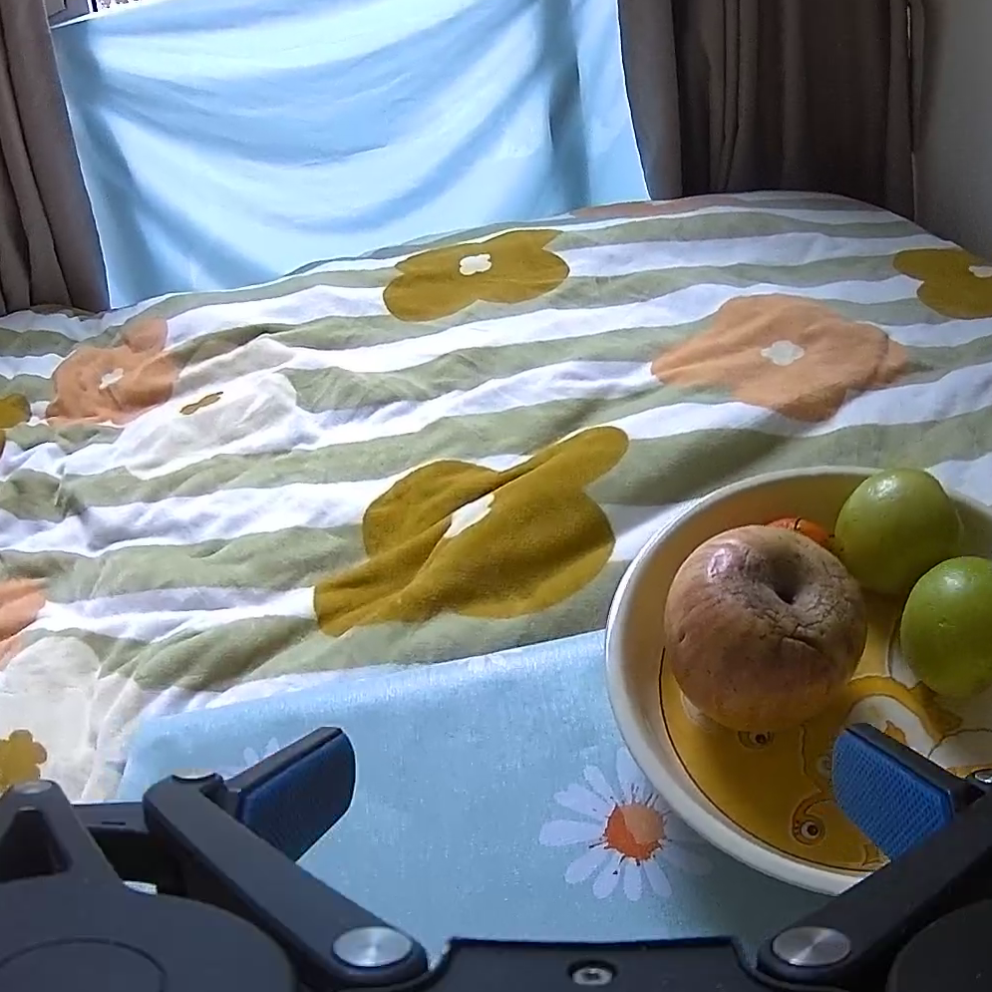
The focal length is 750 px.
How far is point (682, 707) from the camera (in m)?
0.277
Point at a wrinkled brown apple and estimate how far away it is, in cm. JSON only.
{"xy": [767, 622], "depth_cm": 22.7}
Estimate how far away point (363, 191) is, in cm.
128.6
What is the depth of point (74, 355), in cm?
97.9
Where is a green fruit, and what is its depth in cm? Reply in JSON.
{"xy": [966, 631], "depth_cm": 23.8}
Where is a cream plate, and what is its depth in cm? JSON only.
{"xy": [756, 794], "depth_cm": 24.9}
